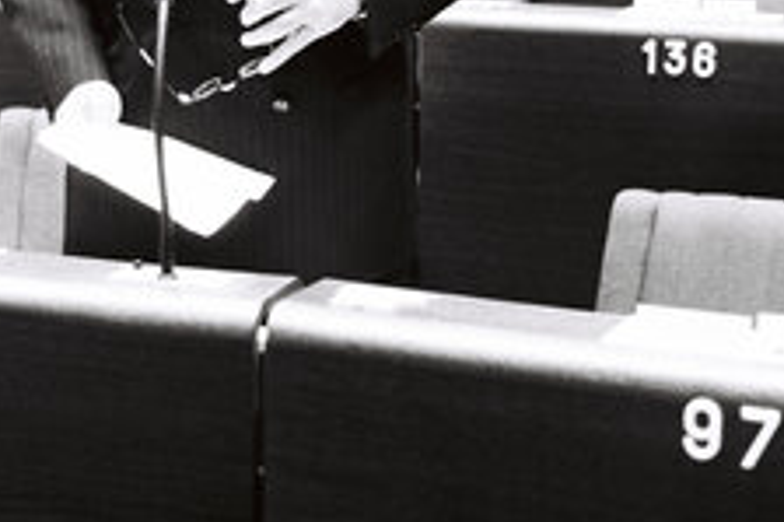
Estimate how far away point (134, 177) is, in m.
1.736
